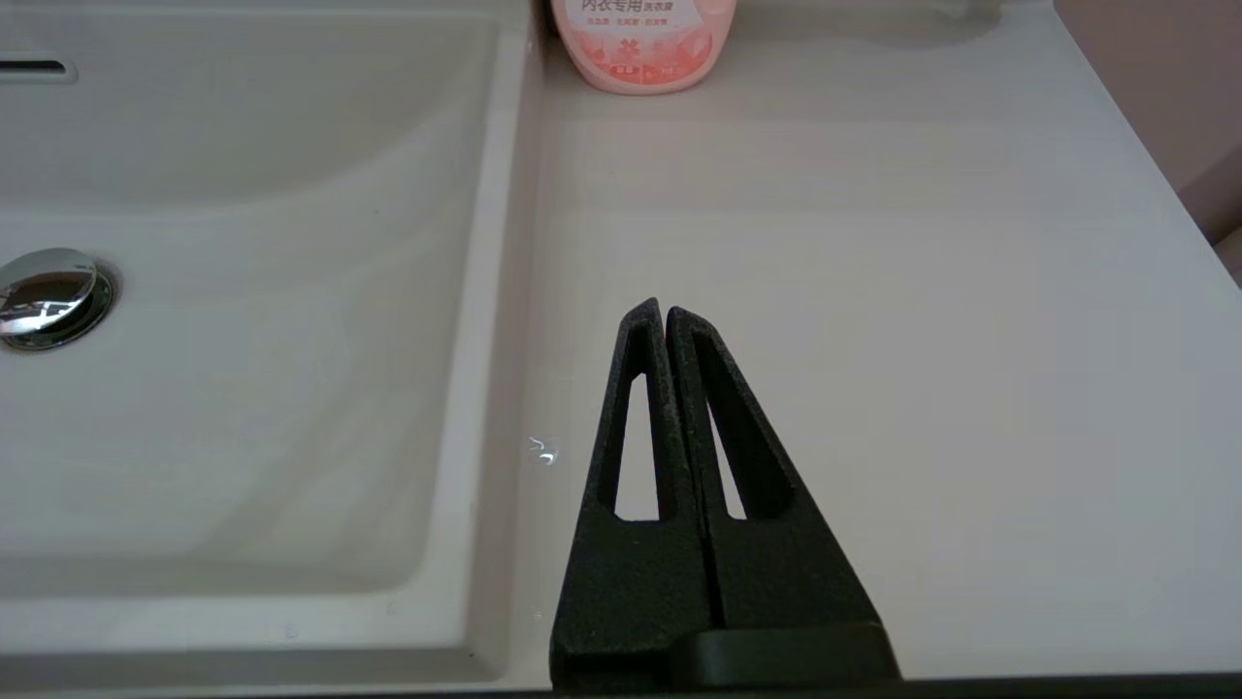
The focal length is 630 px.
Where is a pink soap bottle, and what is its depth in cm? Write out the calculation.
Location: (644, 45)
Edge pixels: (567, 47), (722, 47)
Apparent size = 722 − 567 = 155 px
Physical size ≈ 9.3 cm
Depth = focal length × physical size ÷ apparent size = 630 × 9.3 ÷ 155 = 37.8 cm
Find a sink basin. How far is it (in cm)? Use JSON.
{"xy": [260, 448], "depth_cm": 32.1}
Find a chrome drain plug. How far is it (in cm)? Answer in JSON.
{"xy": [58, 294], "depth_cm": 37.3}
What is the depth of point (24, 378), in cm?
35.9
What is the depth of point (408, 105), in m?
0.376
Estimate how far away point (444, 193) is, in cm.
35.6
